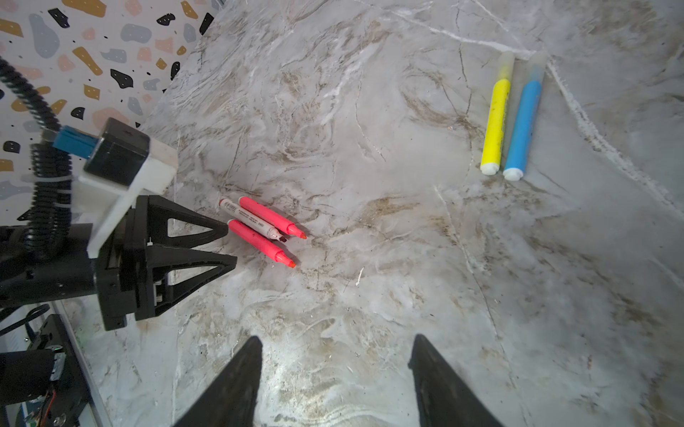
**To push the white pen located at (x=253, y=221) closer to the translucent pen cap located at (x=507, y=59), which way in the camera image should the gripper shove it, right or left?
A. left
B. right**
B. right

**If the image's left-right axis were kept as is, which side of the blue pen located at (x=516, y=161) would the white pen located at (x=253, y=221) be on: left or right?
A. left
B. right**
A. left

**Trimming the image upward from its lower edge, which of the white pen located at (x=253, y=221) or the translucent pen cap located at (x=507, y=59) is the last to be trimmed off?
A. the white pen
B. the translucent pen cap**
B. the translucent pen cap

